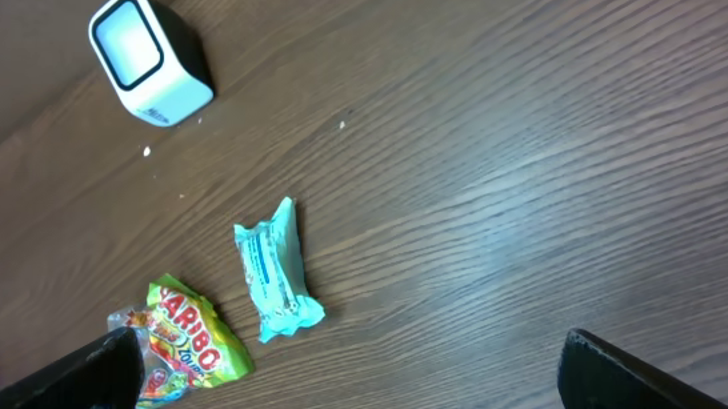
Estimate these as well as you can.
Operator: How far from the camera would you say the spot at pixel 602,243 is?
Robot: 32.3 cm
Operator: How far does the camera sit from the spot at pixel 604,69?
Robot: 33.2 cm
Operator: Report the depth value at the spot at pixel 119,37.
Robot: 44.6 cm
Operator: Can you tell how far the spot at pixel 78,328 is from the camera?
Robot: 54.8 cm
Operator: how far apart the spot at pixel 56,41 and the spot at pixel 78,328
Robot: 37.4 cm
Operator: Distance of the spot at pixel 56,41 from camera < 130 cm? (Y/N)
Robot: Y
Operator: Distance from camera: which is greater, the spot at pixel 474,11 or the spot at pixel 59,91?
Robot: The spot at pixel 59,91
